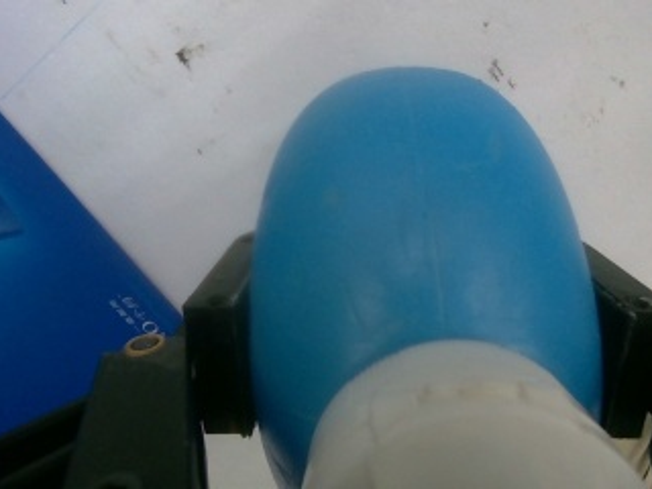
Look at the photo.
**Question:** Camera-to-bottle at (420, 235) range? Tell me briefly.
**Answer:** Roughly 7.1 centimetres.

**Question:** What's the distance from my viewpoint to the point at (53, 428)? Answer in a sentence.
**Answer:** It's about 7.1 centimetres away.

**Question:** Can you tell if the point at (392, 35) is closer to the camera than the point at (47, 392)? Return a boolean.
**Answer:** false

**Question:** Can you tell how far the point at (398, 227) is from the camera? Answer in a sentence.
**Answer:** The depth is 7.2 centimetres.

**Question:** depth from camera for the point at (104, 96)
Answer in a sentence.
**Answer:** The depth is 21.5 centimetres.

